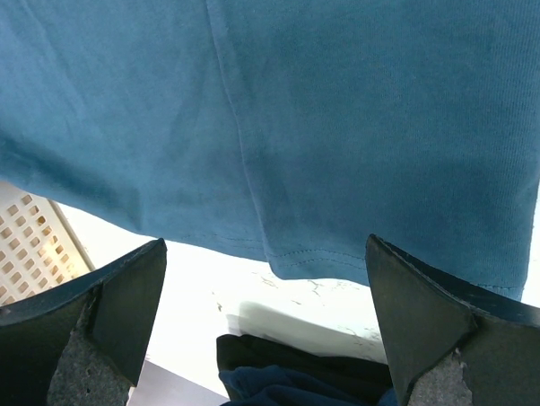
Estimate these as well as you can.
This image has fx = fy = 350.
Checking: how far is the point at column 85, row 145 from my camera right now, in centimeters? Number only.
23.3
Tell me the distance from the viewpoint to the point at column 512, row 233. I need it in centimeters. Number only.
13.3
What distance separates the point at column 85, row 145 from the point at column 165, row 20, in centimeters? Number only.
11.9
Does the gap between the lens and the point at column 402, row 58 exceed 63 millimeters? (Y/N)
Y
